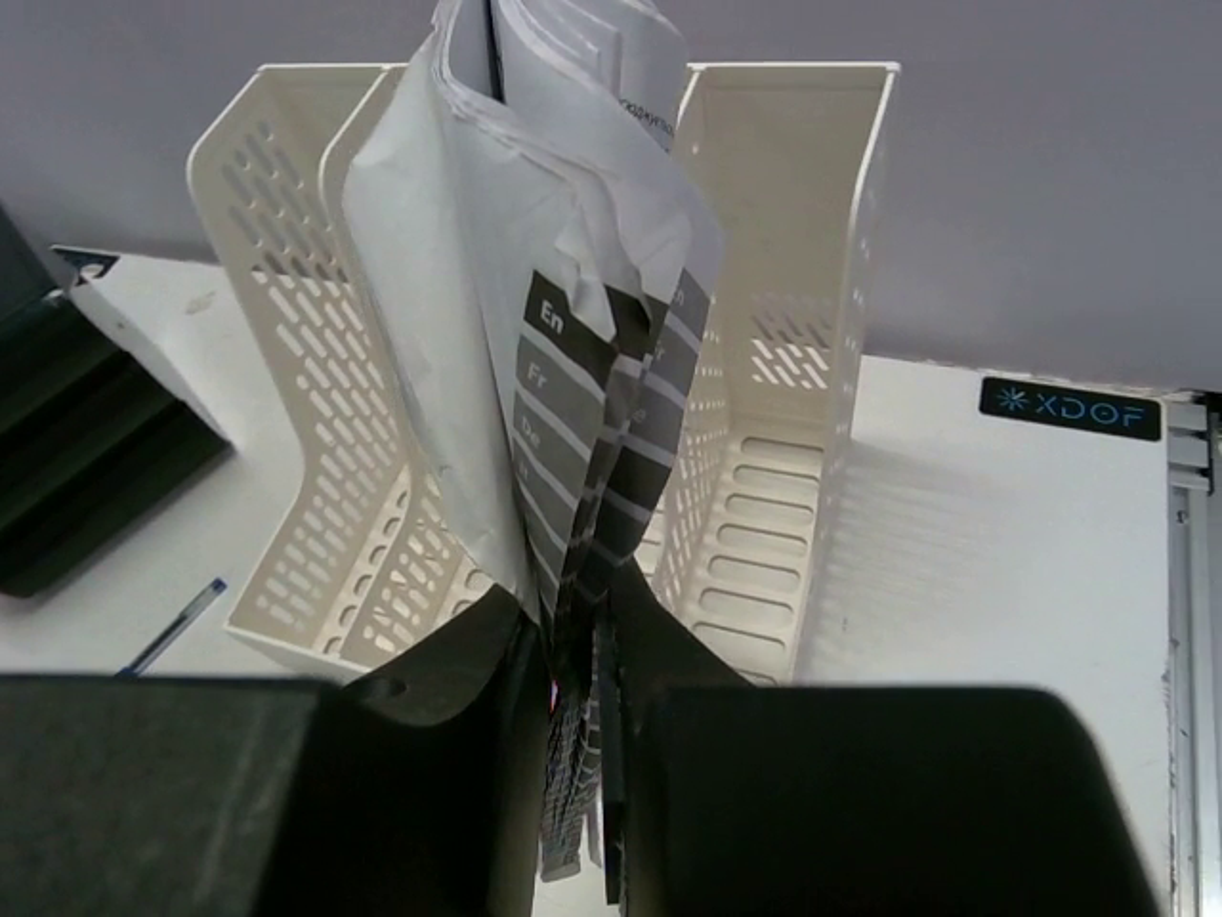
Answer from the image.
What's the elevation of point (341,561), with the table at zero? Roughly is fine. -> 2 centimetres
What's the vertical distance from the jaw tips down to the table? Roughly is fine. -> 33 centimetres
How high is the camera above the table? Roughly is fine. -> 46 centimetres
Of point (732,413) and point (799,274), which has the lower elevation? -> Point (732,413)
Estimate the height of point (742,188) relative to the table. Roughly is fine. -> 21 centimetres
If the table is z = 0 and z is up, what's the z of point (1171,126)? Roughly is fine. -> 19 centimetres
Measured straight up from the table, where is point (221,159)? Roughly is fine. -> 26 centimetres
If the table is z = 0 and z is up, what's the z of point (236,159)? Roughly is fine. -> 26 centimetres
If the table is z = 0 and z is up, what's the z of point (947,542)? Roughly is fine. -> 0 centimetres
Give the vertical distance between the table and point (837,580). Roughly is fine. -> 0 centimetres
